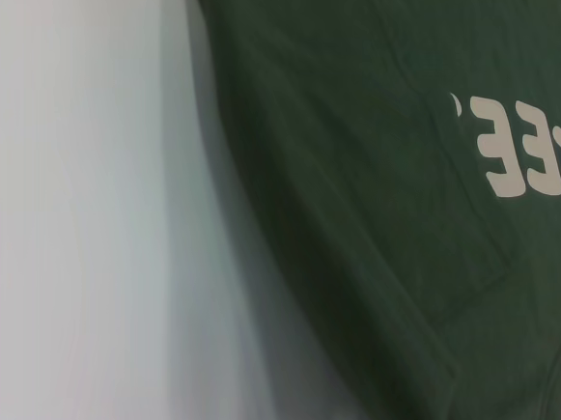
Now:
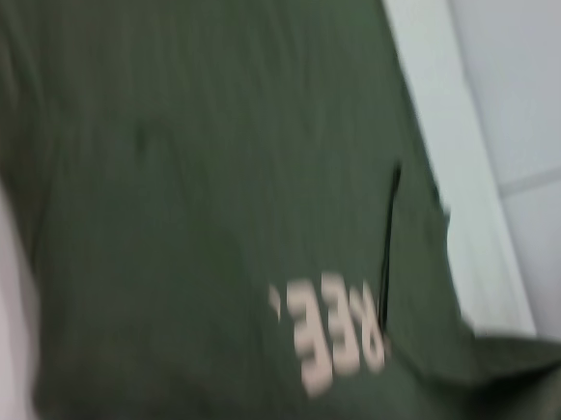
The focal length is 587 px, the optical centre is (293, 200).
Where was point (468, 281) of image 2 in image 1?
out of view
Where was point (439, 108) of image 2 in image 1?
out of view
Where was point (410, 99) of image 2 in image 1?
out of view
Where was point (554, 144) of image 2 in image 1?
out of view
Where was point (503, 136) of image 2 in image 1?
out of view
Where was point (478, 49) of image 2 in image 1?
out of view
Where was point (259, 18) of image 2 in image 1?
out of view
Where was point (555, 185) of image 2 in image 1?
out of view
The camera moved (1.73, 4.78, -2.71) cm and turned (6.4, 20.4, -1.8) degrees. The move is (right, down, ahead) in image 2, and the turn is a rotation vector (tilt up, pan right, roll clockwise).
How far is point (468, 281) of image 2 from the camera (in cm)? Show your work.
In image 1: out of view, so can't triangulate
Depth by eye ≈ 65.2 cm
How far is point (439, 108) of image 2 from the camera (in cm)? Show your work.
In image 1: out of view, so can't triangulate
Depth by eye ≈ 78.2 cm
